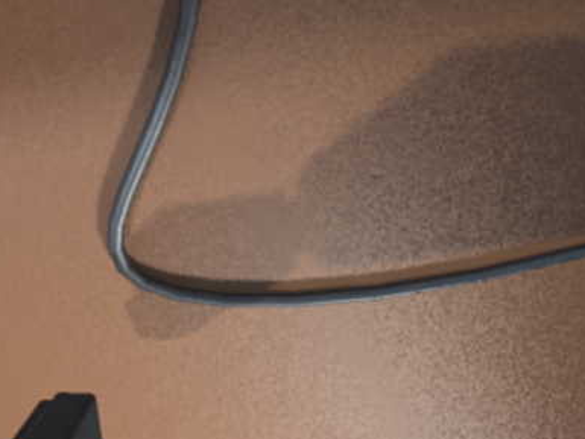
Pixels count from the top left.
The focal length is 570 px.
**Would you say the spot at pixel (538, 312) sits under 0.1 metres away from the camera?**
no

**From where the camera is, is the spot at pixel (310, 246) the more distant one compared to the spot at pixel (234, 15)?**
yes

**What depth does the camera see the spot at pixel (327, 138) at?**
Estimated at 0.117 metres.

